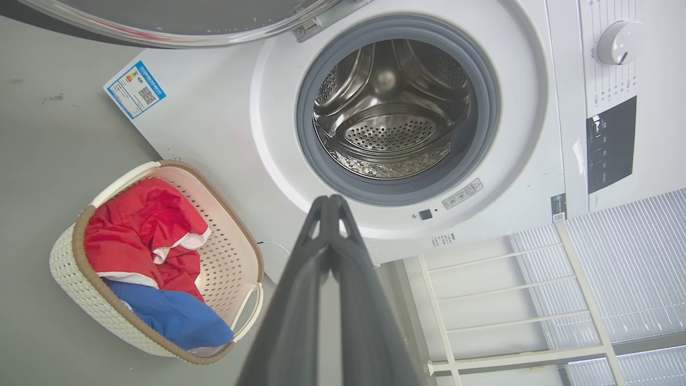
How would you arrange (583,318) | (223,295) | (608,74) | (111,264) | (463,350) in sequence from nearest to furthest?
1. (111,264)
2. (608,74)
3. (223,295)
4. (583,318)
5. (463,350)

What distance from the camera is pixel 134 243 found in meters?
0.375

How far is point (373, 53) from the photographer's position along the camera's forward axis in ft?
2.400

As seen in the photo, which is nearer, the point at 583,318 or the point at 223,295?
the point at 223,295

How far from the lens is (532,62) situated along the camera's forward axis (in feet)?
1.214

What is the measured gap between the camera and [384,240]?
59.0 cm

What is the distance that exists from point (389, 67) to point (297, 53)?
0.418 metres

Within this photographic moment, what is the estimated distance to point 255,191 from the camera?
1.844 ft

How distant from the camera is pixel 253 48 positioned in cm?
40.7

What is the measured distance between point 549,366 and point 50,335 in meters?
2.321

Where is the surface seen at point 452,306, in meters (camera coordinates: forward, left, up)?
(1.905, -0.822, -0.887)

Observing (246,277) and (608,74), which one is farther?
(246,277)

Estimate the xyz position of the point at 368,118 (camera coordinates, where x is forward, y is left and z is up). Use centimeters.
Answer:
(85.3, -9.2, 21.6)

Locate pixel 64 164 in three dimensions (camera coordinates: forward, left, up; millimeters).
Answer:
(414, 453, 34)

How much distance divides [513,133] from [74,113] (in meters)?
0.767

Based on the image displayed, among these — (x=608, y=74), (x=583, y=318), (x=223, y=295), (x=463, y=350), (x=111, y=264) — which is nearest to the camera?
(x=111, y=264)

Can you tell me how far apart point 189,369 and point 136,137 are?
47.7cm

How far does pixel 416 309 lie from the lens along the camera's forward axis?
2023 millimetres

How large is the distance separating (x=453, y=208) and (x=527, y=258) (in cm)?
165.4

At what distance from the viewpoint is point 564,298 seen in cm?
161.1

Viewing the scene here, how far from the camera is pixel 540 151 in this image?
0.432 m

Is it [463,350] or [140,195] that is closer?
[140,195]

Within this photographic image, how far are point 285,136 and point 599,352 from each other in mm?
2201
